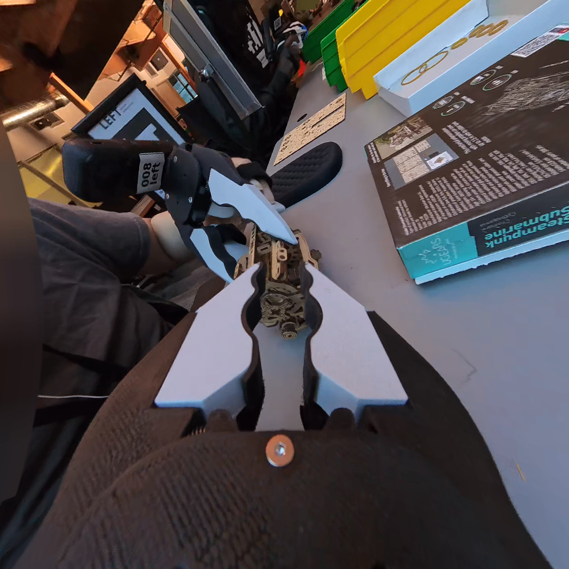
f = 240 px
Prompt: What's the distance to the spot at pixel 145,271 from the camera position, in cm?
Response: 45.4 cm

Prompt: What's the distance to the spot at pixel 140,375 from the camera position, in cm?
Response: 7.0 cm

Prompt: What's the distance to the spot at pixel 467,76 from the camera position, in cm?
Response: 27.5 cm

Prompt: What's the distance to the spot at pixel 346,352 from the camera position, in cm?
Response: 7.7 cm

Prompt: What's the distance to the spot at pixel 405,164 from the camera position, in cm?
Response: 20.9 cm

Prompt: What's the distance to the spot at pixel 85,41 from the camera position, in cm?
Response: 404.6 cm

